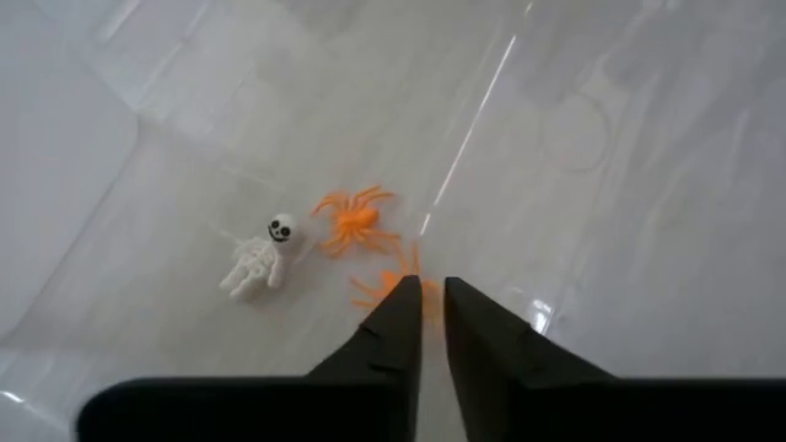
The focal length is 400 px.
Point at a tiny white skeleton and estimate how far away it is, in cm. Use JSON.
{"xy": [263, 255], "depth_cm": 13.7}
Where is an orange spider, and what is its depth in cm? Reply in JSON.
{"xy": [356, 216], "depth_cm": 14.7}
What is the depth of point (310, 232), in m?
0.15
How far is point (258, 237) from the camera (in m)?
0.14
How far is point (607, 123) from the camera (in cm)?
14.9
